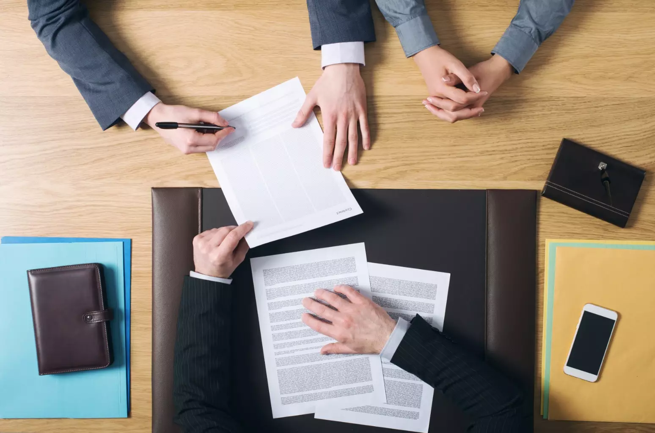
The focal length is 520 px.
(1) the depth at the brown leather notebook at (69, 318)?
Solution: roughly 94.8 cm
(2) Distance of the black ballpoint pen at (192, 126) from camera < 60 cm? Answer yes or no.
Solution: no
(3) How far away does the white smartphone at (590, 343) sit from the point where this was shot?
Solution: roughly 94.1 cm
